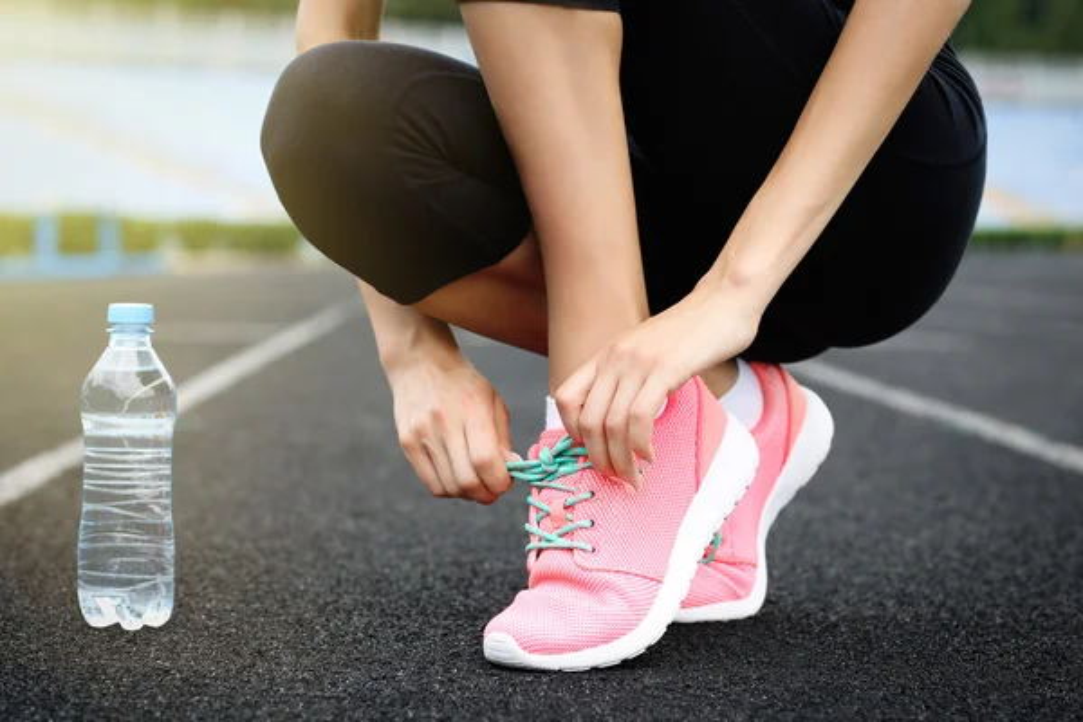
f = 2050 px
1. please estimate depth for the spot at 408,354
I'd estimate 131.0 centimeters.
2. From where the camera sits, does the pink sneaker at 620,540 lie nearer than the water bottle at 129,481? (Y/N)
Y
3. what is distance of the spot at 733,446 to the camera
Estimated at 123.0 centimeters.
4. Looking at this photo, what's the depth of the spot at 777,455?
134.7 centimeters.
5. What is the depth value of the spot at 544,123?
That's 114.9 centimeters.
